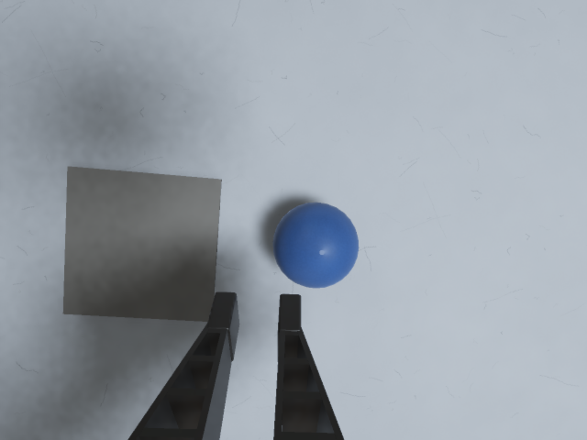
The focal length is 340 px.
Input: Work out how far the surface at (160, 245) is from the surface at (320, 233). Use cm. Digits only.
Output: 9.1
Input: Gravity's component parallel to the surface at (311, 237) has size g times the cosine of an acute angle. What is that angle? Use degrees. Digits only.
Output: 68
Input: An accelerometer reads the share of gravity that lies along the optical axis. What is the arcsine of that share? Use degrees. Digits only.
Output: 84
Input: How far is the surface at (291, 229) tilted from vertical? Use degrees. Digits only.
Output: 40
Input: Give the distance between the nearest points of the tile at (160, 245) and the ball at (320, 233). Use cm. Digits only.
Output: 3.3
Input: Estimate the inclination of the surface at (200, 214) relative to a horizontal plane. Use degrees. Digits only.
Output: 0
